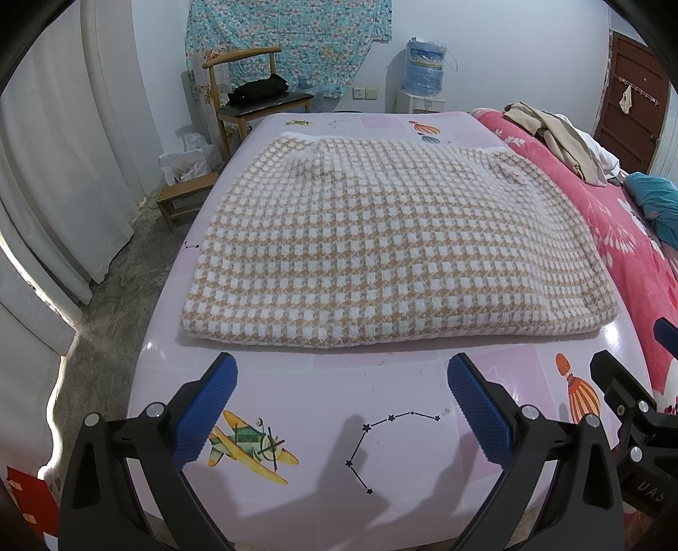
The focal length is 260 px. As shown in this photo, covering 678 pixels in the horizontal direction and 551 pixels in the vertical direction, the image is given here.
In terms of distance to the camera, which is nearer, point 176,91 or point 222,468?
point 222,468

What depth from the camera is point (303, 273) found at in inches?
8.11

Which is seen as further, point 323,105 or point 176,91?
point 323,105

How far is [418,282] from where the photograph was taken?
17.9 cm

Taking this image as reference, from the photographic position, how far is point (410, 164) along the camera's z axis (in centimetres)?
25.1

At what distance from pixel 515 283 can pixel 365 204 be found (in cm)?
14.0

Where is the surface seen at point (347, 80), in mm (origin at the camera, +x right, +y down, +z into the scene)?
(53, -1341, 1322)

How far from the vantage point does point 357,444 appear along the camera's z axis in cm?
14.7

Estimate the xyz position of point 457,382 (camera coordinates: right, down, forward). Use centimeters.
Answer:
(5.0, 4.2, 9.8)

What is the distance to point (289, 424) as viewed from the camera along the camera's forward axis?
0.156 m

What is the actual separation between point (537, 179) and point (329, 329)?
0.360 m

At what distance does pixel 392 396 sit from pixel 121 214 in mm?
1427

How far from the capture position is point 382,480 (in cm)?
13.0

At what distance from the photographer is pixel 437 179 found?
0.229 meters

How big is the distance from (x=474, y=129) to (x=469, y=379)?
2.099 feet

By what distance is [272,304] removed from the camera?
0.195 m

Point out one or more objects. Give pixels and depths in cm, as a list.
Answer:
- large tan-and-white checked knit garment (393, 241): 19.6 cm
- low stool (182, 198): 98.8 cm
- wooden chair (265, 107): 90.6 cm
- pink printed table (381, 407): 16.2 cm
